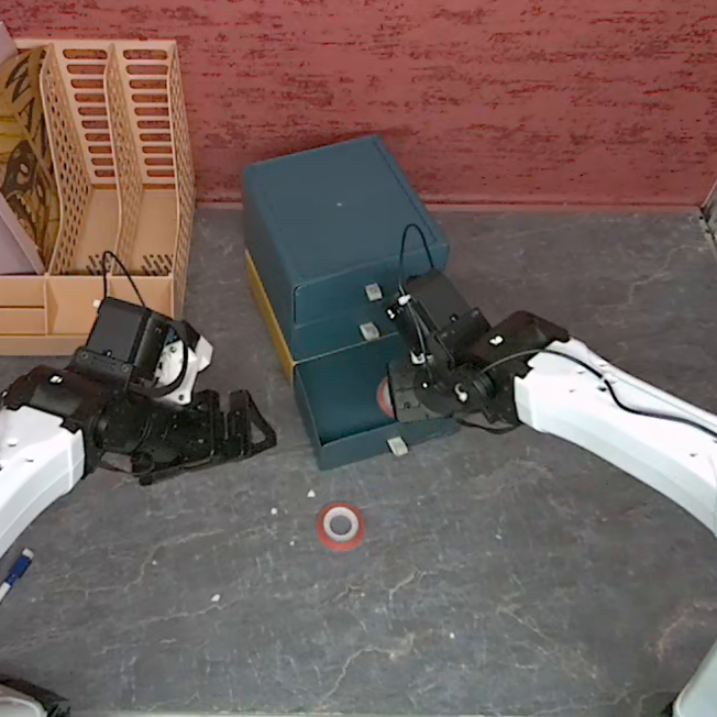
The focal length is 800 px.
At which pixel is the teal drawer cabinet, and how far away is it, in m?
(331, 233), 0.904 m
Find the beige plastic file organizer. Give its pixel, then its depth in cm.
(106, 222), 119.3 cm
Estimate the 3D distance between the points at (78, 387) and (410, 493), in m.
0.482
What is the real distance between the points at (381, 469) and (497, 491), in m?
0.140
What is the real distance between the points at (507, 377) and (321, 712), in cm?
42.7
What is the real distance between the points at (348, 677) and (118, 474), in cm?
32.8
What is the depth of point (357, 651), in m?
0.830
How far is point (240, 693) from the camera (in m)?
0.804
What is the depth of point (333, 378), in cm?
97.1
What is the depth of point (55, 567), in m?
0.882
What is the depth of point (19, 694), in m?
0.662
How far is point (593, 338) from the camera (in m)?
1.090
